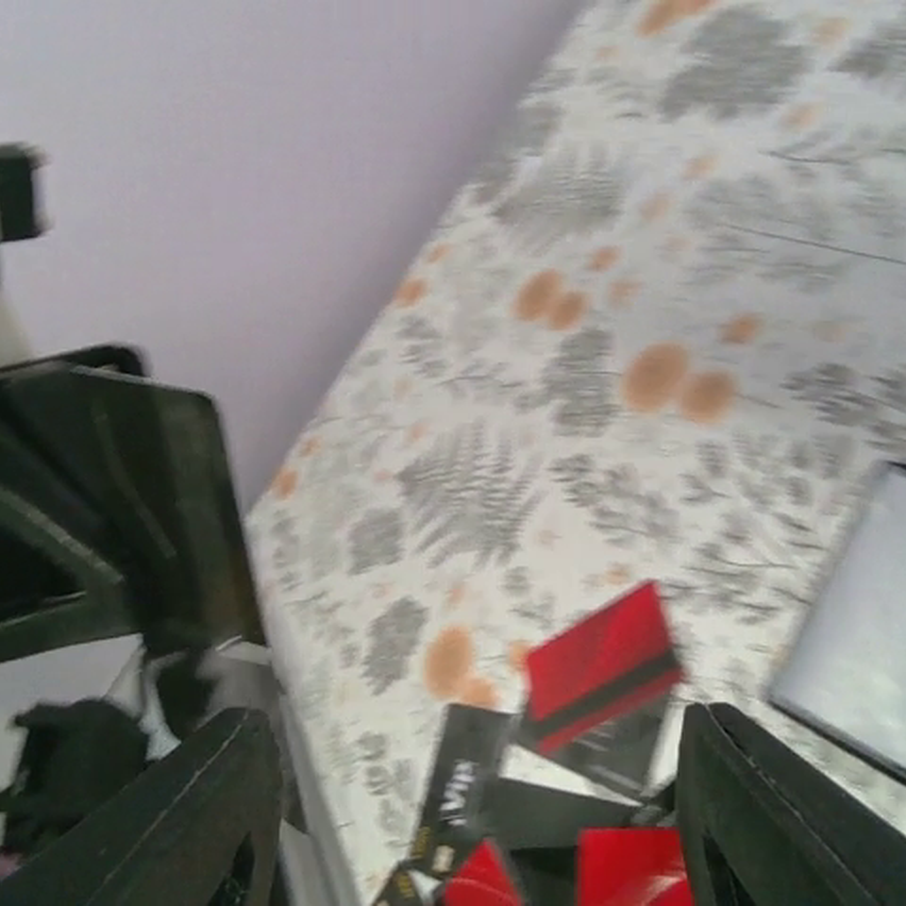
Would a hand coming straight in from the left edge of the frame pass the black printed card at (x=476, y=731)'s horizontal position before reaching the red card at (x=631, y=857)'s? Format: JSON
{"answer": "yes"}
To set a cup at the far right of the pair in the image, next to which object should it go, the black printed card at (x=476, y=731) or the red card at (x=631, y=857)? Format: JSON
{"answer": "the red card"}
